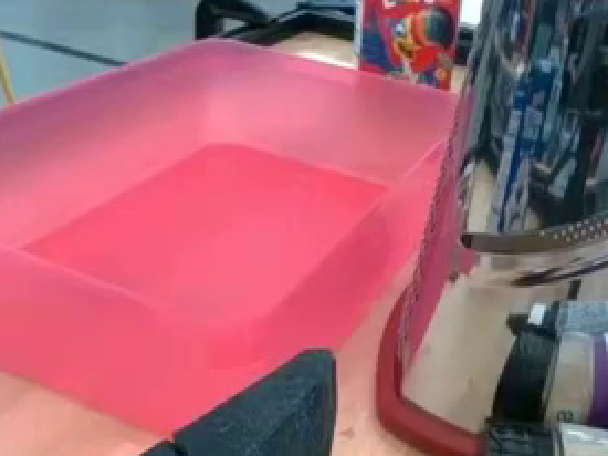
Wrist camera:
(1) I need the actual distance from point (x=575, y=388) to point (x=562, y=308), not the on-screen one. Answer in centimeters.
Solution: About 3.4 centimeters
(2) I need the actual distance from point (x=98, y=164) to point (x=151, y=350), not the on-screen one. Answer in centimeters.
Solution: About 19.9 centimeters
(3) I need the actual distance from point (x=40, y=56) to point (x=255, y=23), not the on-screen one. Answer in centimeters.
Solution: About 255.6 centimeters
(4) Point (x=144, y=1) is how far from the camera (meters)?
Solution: About 3.853 meters
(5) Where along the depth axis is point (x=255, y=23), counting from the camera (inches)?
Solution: About 27.5 inches
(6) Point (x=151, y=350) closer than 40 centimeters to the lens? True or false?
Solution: True
